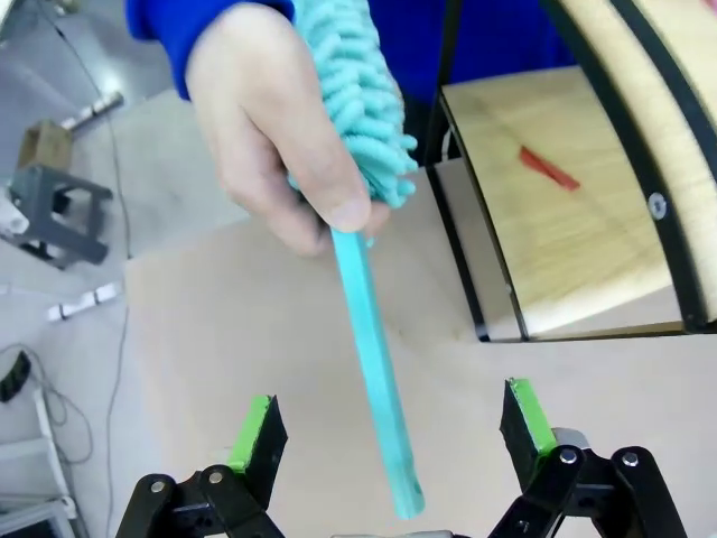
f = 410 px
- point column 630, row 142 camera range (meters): 0.097
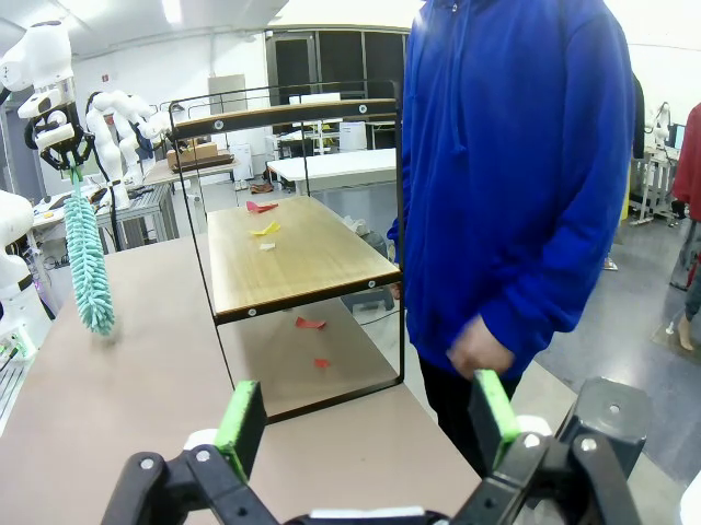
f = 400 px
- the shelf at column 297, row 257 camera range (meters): 0.480
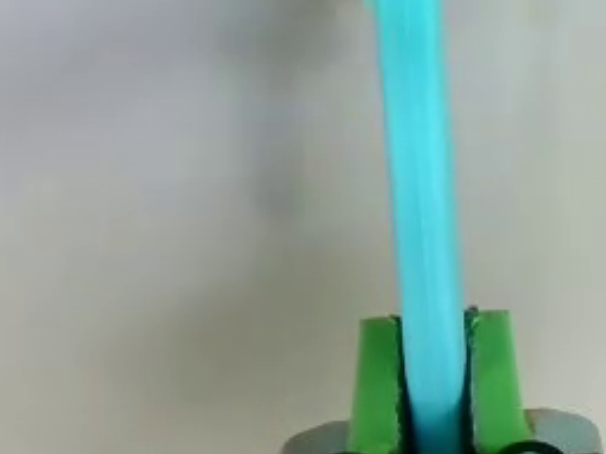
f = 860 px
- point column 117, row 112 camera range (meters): 0.230
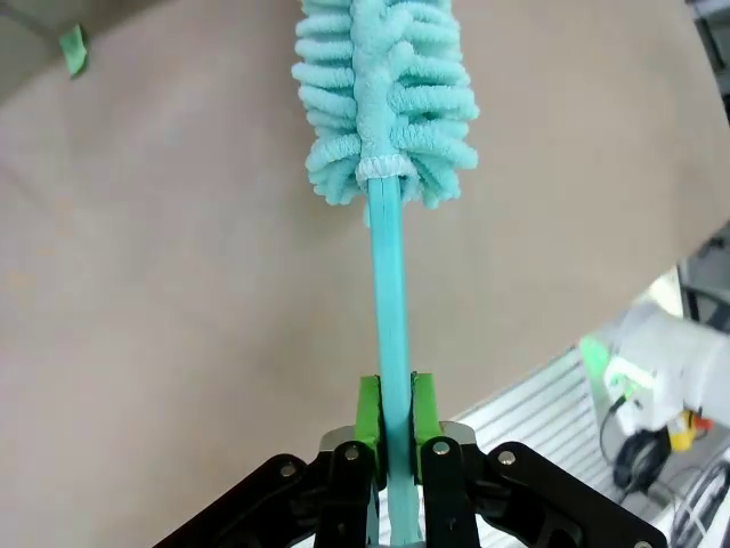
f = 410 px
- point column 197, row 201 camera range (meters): 0.272
